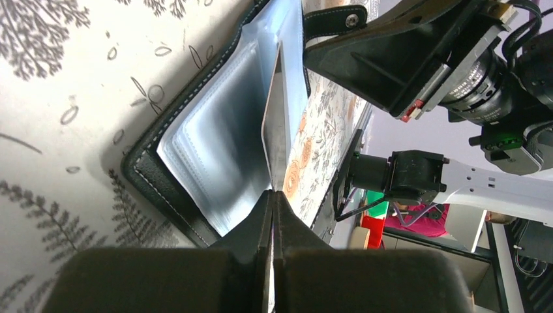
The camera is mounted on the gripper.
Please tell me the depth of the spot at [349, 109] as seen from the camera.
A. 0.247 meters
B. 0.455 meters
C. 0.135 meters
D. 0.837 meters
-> B.
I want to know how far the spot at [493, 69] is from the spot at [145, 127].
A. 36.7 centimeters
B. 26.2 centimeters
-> B.
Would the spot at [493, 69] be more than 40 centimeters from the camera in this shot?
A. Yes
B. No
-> B.
